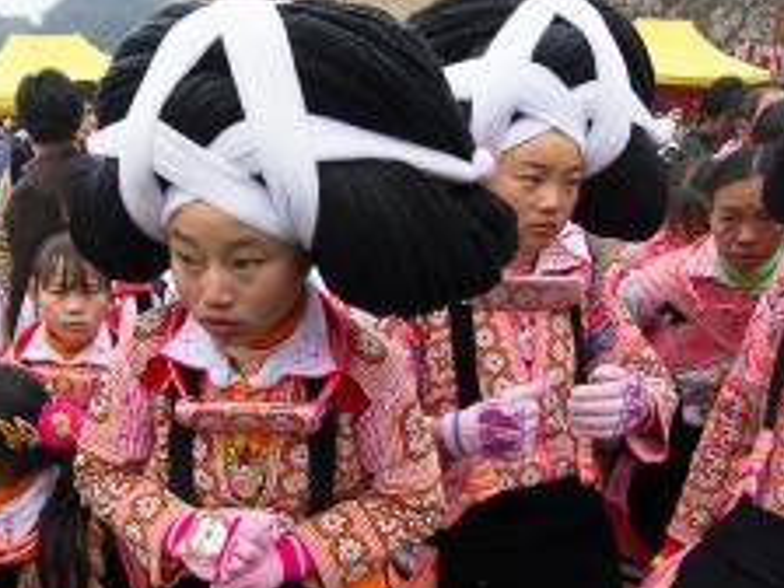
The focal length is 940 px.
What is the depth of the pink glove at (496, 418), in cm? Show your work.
Edge pixels: (438, 438), (543, 393)
True span ~ 22.7 cm
Span in the image = sqrt((543 - 438)**2 + (438 - 393)**2) = 114 px
Distance from the camera = focal length * true span / span in the image = 940 * 22.7 / 114 = 187.2 cm
